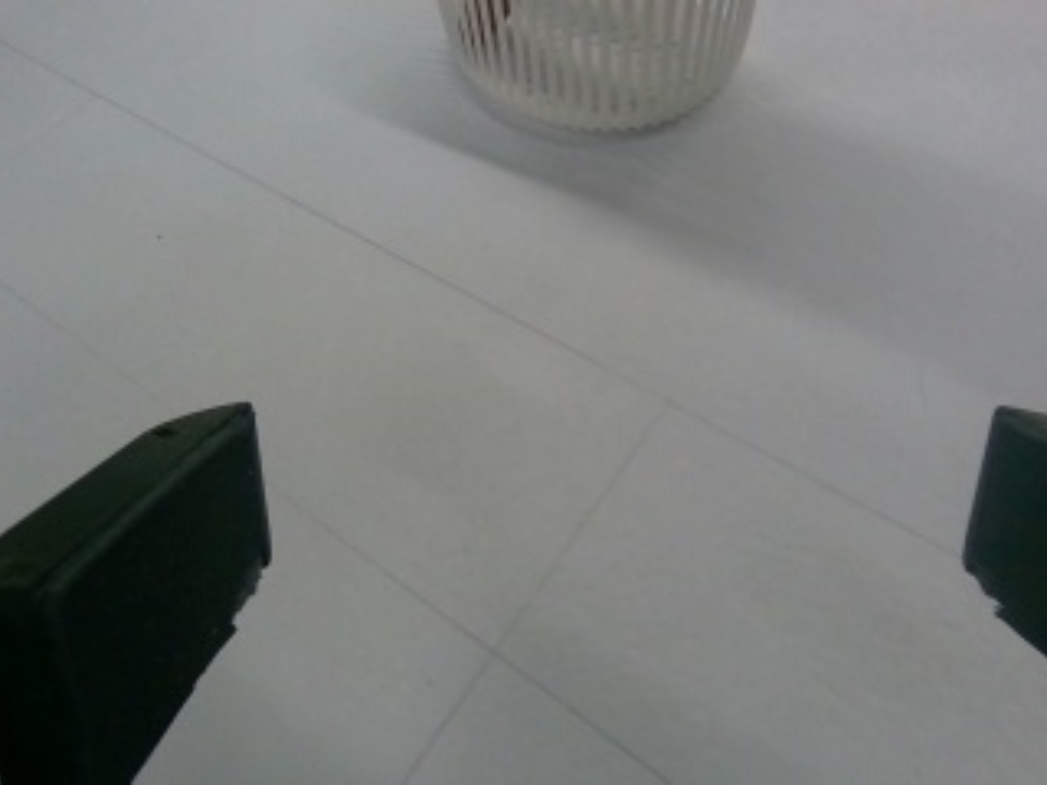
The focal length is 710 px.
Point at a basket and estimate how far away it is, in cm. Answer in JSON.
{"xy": [600, 57], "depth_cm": 25.1}
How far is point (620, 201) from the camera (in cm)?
26.9
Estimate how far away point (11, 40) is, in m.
0.356
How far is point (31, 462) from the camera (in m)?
0.237
